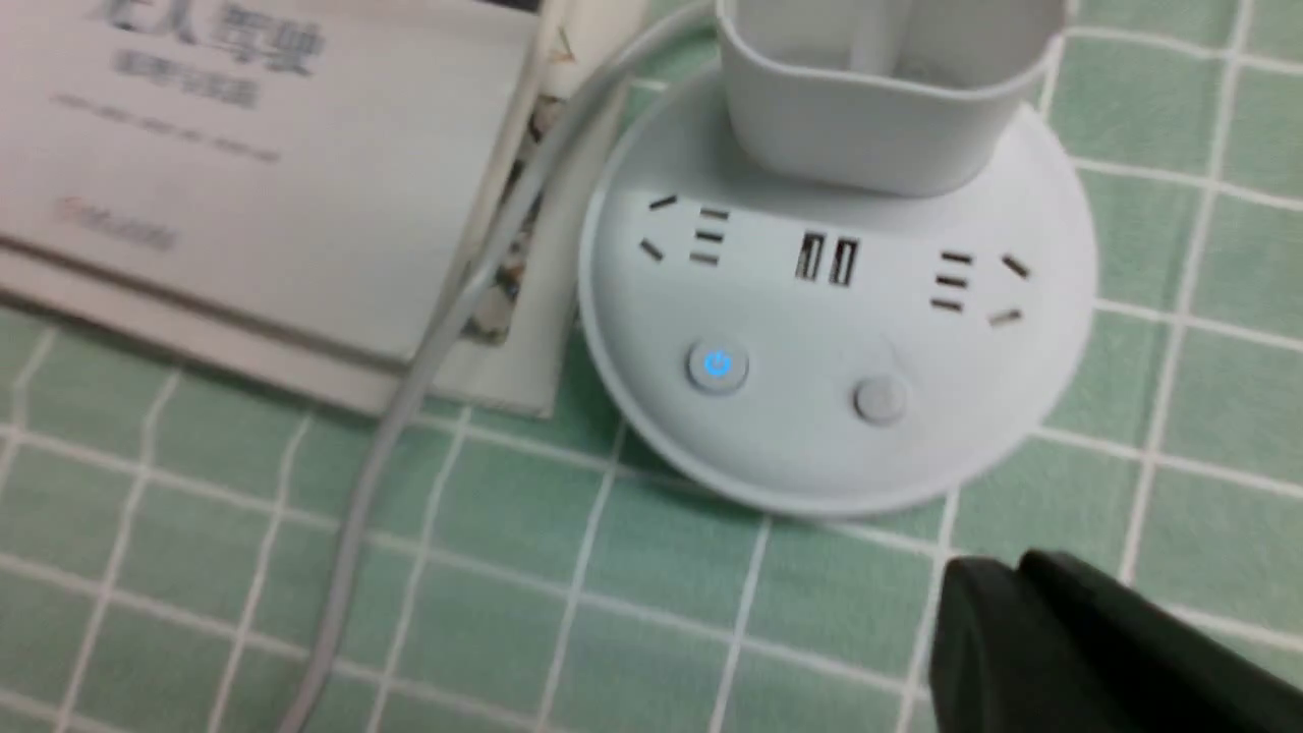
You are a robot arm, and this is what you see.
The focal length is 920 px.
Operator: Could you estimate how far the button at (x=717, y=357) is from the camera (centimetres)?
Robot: 23.7 centimetres
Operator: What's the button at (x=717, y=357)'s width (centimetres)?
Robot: 1.5 centimetres
